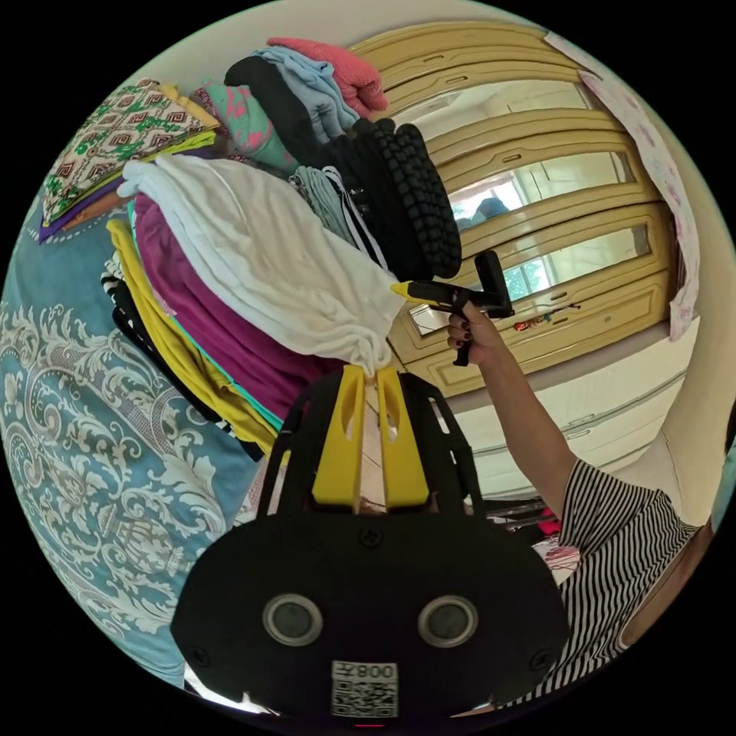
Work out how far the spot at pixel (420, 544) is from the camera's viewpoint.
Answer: The spot at pixel (420, 544) sits about 44 millimeters away.
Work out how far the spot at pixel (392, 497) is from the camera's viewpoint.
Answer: The spot at pixel (392, 497) sits about 62 millimeters away.
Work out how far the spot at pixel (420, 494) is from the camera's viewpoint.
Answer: The spot at pixel (420, 494) sits about 62 millimeters away.
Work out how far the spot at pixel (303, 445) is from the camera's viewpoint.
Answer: The spot at pixel (303, 445) sits about 76 millimeters away.
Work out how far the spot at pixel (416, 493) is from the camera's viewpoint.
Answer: The spot at pixel (416, 493) sits about 63 millimeters away.
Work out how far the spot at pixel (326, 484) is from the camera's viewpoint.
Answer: The spot at pixel (326, 484) sits about 65 millimeters away.
